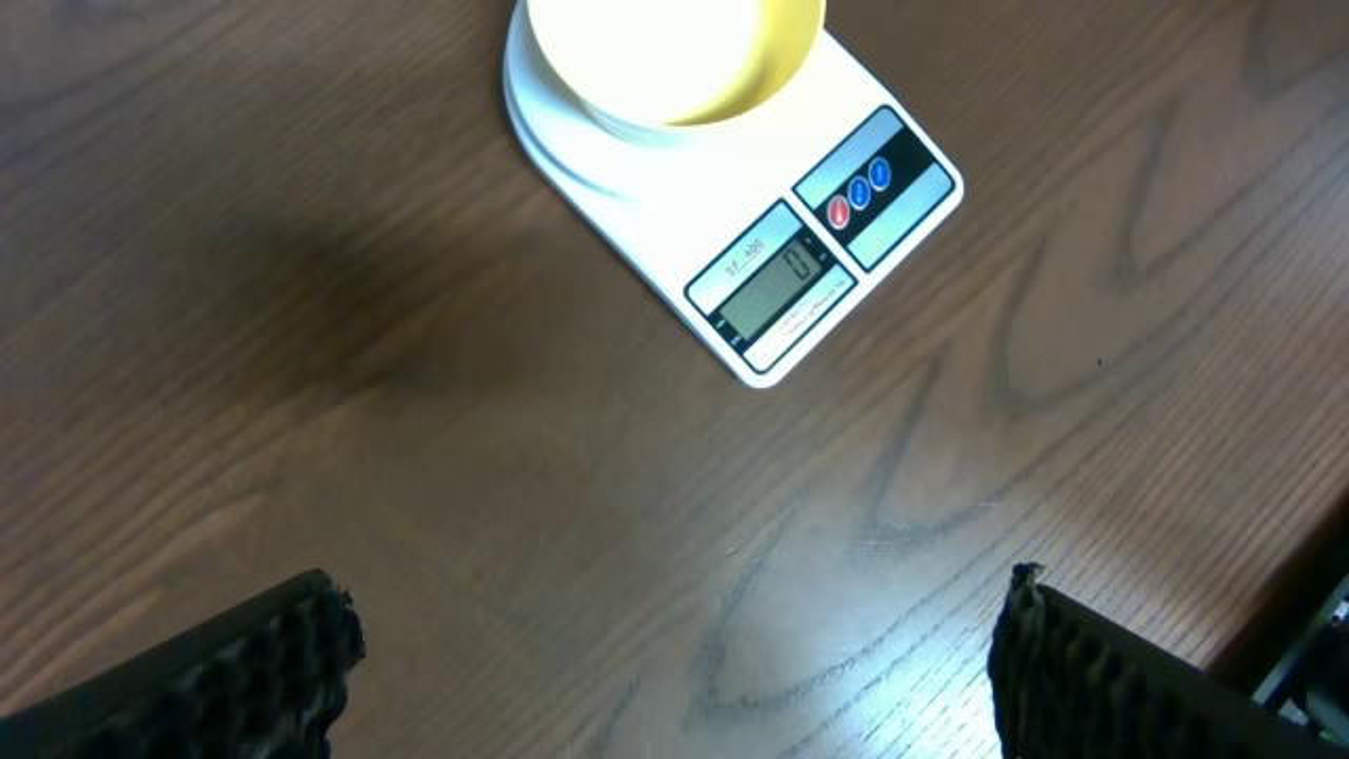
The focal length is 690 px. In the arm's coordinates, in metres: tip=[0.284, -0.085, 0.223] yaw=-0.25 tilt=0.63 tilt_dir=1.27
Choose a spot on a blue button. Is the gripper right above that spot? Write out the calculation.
Blue button: at (877, 171)
Spot straight below the gripper: (657, 535)
Offset right in the image: about 0.105 m
Offset up in the image: about 0.176 m
Image right, in the arm's axes = (cos(yaw), sin(yaw)) = (cos(-0.25), sin(-0.25)) = (0.969, -0.247)
Image up, in the arm's axes = (-sin(yaw), cos(yaw)) = (0.247, 0.969)
Move = offset right * image right + offset up * image up = 0.105 * (0.969, -0.247) + 0.176 * (0.247, 0.969) = (0.145, 0.145) m
New position = tip + move = (0.284, -0.085) + (0.145, 0.145) = (0.429, 0.060) m
Distance to move = sqrt(0.145^2 + 0.145^2) = 0.205 m
Lined up (within 0.02 m)? 0.205 >= 0.02, so no
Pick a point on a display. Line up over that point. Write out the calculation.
Display: at (780, 281)
Spot straight below the gripper: (657, 535)
Offset right in the image: about 0.056 m
Offset up in the image: about 0.120 m
Image right, in the arm's axes = (cos(yaw), sin(yaw)) = (cos(-0.25), sin(-0.25)) = (0.969, -0.247)
Image up, in the arm's axes = (-sin(yaw), cos(yaw)) = (0.247, 0.969)
Move = offset right * image right + offset up * image up = 0.056 * (0.969, -0.247) + 0.120 * (0.247, 0.969) = (0.084, 0.102) m
New position = tip + move = (0.284, -0.085) + (0.084, 0.102) = (0.368, 0.017) m
Distance to move = sqrt(0.084^2 + 0.102^2) = 0.132 m
Lined up to begin with (within 0.02 m)? 0.132 >= 0.02, so no
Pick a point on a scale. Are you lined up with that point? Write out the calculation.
Scale: at (766, 218)
Spot straight below the gripper: (657, 535)
Offset right in the image: about 0.048 m
Offset up in the image: about 0.150 m
Image right, in the arm's axes = (cos(yaw), sin(yaw)) = (cos(-0.25), sin(-0.25)) = (0.969, -0.247)
Image up, in the arm's axes = (-sin(yaw), cos(yaw)) = (0.247, 0.969)
Move = offset right * image right + offset up * image up = 0.048 * (0.969, -0.247) + 0.150 * (0.247, 0.969) = (0.084, 0.133) m
New position = tip + move = (0.284, -0.085) + (0.084, 0.133) = (0.368, 0.048) m
Distance to move = sqrt(0.084^2 + 0.133^2) = 0.157 m
Lined up (within 0.02 m)? 0.157 >= 0.02, so no
